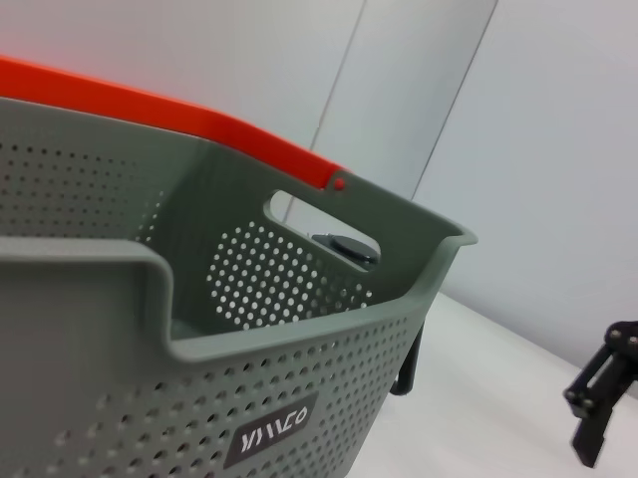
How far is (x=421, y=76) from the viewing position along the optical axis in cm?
83.1

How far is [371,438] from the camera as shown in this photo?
494 mm

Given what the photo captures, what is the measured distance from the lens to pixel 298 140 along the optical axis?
0.66 m

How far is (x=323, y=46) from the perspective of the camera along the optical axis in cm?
62.0

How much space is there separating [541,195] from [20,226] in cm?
75.5

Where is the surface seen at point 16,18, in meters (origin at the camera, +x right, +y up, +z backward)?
(-0.178, 0.136, -0.369)

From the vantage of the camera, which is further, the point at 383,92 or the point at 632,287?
the point at 632,287

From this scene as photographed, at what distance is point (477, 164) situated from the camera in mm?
971

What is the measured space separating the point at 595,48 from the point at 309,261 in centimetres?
64.2

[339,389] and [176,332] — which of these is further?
[176,332]

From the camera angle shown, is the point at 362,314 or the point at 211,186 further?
the point at 211,186

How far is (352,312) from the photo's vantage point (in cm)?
28.1

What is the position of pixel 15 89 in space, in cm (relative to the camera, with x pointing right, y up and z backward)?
(-18.1, 9.4, -37.4)

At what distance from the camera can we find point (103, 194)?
1.492 ft

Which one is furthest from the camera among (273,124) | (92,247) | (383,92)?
(383,92)

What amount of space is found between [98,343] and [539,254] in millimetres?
874

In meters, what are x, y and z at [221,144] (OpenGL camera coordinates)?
(-0.075, 0.082, -0.505)

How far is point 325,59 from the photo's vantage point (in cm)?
63.3

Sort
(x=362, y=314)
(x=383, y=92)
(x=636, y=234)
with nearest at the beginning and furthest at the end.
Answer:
(x=362, y=314), (x=383, y=92), (x=636, y=234)

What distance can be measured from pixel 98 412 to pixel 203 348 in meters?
0.04

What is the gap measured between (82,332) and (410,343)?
0.842ft

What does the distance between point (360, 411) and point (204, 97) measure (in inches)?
11.66

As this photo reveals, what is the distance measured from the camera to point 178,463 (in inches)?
8.85
